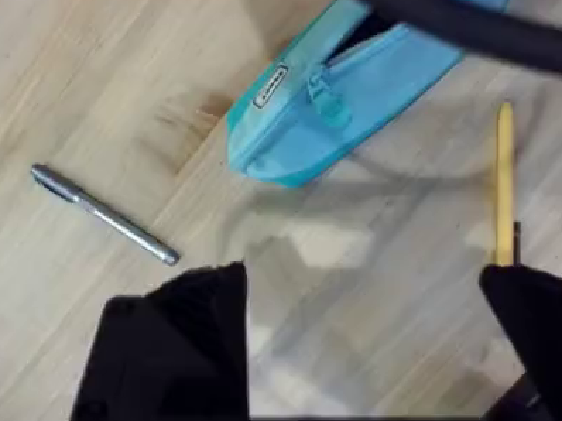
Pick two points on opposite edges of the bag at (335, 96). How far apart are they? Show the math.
True size ~ 8.3 cm
Edges: (288, 45), (369, 134)
Size in the image = sqrt((369 - 288)**2 + (134 - 45)**2) = 120 px
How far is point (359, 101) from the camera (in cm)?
32.3
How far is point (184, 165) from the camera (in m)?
0.40
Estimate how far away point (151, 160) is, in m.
0.41
